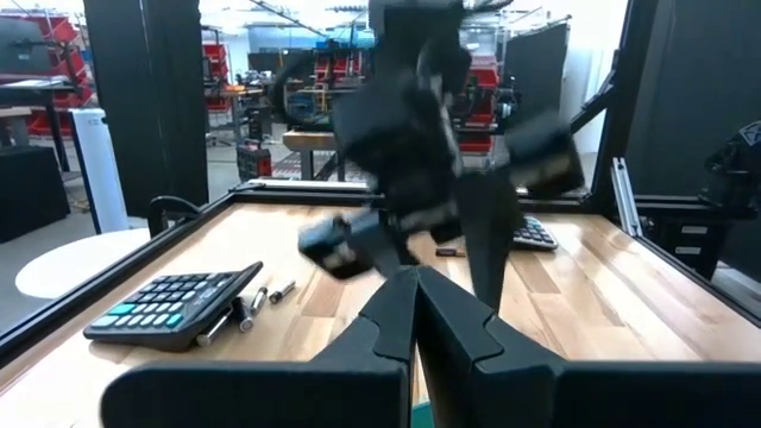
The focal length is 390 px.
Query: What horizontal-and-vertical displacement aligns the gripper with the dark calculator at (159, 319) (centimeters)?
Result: Left 22.3 centimetres, down 15.9 centimetres
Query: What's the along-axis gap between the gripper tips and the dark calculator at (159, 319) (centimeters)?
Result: 21.0 centimetres
